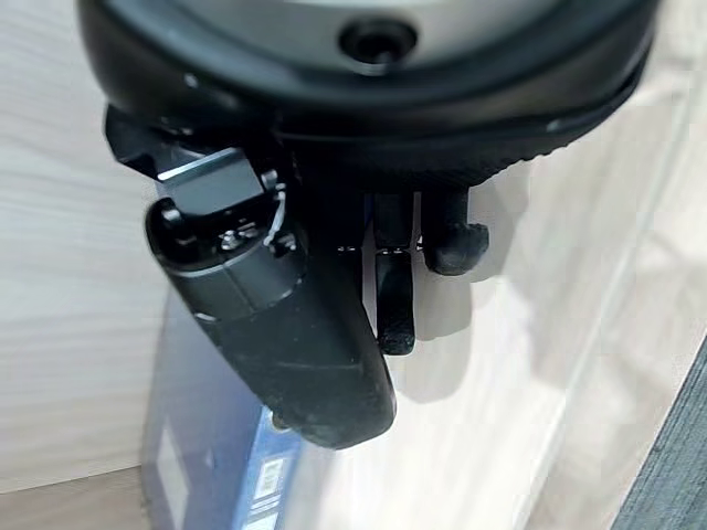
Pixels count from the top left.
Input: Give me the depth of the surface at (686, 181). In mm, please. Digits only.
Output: 83
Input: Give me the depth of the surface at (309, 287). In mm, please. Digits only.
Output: 59
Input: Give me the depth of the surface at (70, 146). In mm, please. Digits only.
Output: 263
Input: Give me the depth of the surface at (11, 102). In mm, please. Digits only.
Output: 232
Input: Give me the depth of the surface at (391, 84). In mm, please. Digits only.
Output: 46
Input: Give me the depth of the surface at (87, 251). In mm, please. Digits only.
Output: 293
